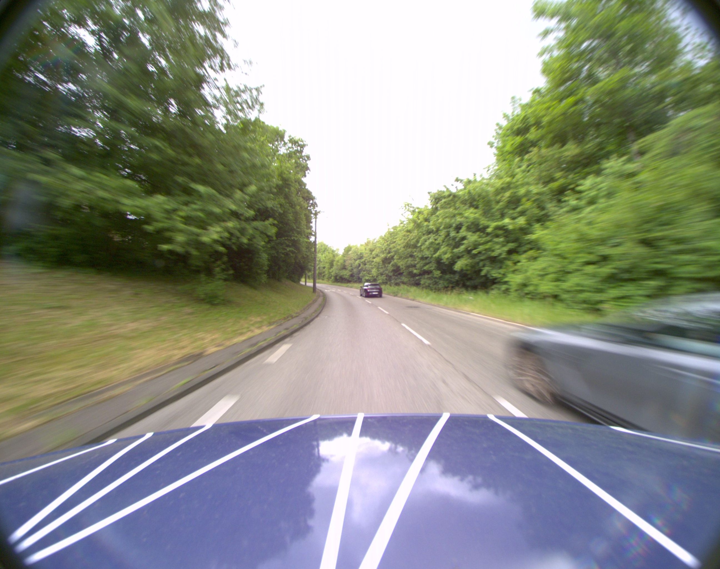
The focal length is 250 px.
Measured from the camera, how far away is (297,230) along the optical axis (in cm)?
1683

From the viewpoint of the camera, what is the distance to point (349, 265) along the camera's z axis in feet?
184

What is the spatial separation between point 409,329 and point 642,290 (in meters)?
5.79

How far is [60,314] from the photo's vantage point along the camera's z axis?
5341 millimetres

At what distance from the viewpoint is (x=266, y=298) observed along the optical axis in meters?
13.7

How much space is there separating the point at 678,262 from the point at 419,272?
53.9 ft

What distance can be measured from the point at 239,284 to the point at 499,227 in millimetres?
13400

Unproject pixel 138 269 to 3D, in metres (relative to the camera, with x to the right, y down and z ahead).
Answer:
(-7.74, -0.61, 8.78)

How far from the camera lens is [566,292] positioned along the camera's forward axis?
7446 mm

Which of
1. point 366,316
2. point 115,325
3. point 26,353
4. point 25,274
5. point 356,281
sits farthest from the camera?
point 356,281

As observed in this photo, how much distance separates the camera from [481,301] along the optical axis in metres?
11.3

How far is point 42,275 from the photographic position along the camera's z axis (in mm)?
6757

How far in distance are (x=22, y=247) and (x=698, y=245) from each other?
15.2 metres

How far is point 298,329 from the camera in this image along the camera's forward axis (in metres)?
8.68

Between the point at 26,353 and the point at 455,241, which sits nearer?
the point at 26,353

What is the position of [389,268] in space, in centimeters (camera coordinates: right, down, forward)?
(332, -225, 3010)

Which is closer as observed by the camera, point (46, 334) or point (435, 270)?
point (46, 334)

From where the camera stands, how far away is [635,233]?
5.59 m

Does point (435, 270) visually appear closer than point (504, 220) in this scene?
No

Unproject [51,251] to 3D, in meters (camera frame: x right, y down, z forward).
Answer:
(-8.77, -1.03, 7.15)

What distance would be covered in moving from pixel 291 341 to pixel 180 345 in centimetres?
269

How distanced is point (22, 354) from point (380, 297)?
70.7 feet

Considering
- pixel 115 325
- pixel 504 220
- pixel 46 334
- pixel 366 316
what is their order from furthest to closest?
pixel 504 220 > pixel 366 316 > pixel 115 325 > pixel 46 334
